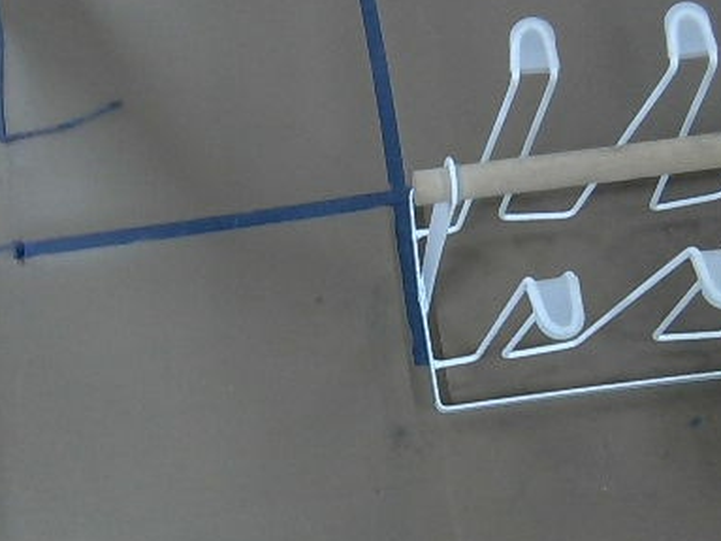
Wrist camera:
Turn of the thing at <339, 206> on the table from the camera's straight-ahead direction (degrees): 86°
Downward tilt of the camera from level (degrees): 73°
